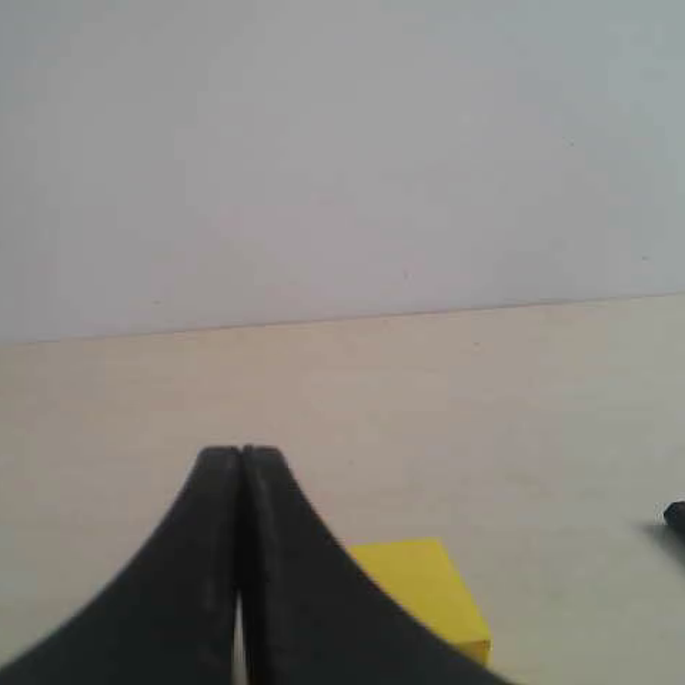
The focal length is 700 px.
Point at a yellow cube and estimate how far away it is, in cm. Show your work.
Position in the image: (430, 594)
Edge pixels: (388, 542), (492, 646)
Size in the image = sqrt((492 - 388)**2 + (646 - 542)**2) = 147 px
True size ~ 6.3 cm
Depth = focal length * true size / size in the image = 700 * 6.3 / 147 = 30.0 cm
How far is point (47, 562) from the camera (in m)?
0.418
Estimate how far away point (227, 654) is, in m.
0.064
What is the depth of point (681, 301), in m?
0.708
